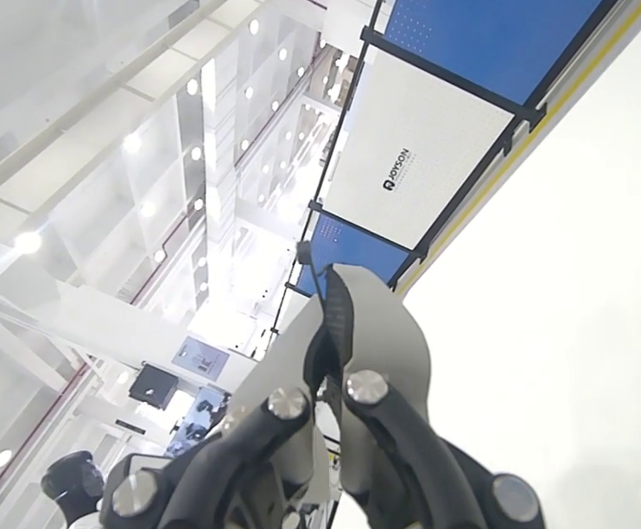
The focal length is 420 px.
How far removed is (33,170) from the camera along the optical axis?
16.739 feet

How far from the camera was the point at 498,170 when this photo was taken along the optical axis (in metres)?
2.47

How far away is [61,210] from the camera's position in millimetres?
5681

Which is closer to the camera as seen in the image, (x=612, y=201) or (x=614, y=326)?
(x=614, y=326)

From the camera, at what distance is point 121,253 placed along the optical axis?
6.93m

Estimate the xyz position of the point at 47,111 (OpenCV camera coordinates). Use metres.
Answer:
(-3.688, -2.041, 5.673)

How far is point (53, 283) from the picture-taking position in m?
5.19

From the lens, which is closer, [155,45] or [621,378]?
[621,378]

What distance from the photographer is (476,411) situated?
0.31 m

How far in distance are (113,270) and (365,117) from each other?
583.5cm

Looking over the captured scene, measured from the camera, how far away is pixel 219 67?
6.91 metres

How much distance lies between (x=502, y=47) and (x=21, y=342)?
6880 millimetres

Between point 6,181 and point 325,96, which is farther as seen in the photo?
point 325,96

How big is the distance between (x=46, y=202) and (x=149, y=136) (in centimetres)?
216.4

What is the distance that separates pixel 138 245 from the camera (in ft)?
23.64

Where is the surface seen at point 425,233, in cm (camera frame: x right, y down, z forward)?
(90.0, -23.1, 325.5)

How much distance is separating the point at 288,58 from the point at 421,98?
6848 mm
